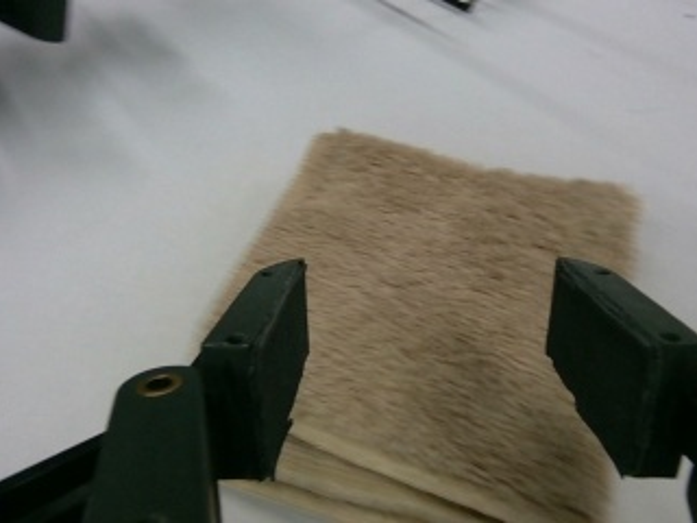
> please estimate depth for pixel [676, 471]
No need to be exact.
It's roughly 7cm from the lens.
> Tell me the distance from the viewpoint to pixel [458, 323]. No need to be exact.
It's roughly 15cm from the lens.
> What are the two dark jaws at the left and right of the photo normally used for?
Gripping and picking up objects
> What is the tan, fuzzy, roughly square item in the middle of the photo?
It looks like a folded towel or similar plush cloth.
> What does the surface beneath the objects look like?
Smooth and plain white
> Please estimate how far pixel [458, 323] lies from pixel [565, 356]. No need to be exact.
The distance is about 6cm.
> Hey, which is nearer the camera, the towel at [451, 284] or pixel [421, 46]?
That would be the towel at [451, 284].
